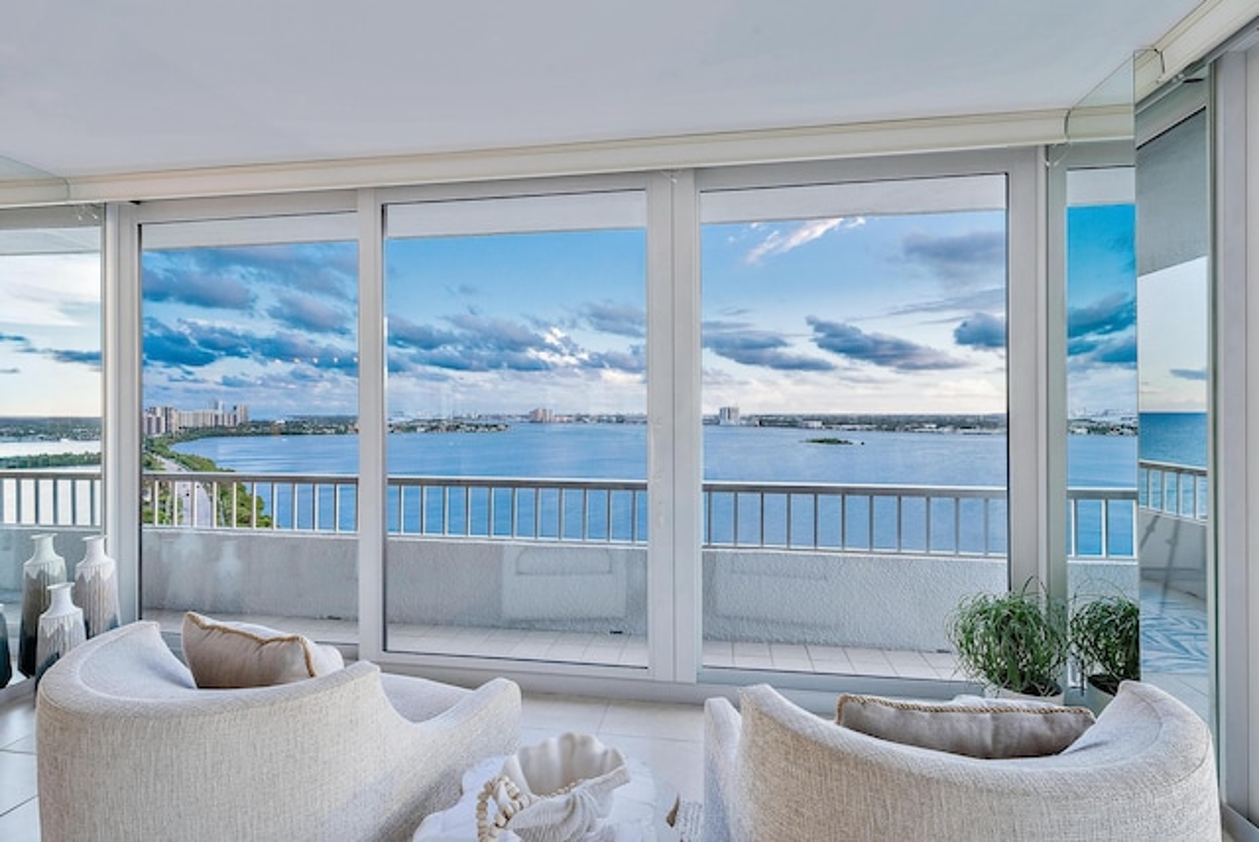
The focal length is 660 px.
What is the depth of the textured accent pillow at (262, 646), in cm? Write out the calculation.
Edge pixels: (180, 636), (344, 669)
Physical size ≈ 40.1 cm
Apparent size = √((344 − 180)² + (669 − 636)²) = 167 px
Depth = focal length × physical size ÷ apparent size = 660 × 40.1 ÷ 167 = 158.5 cm
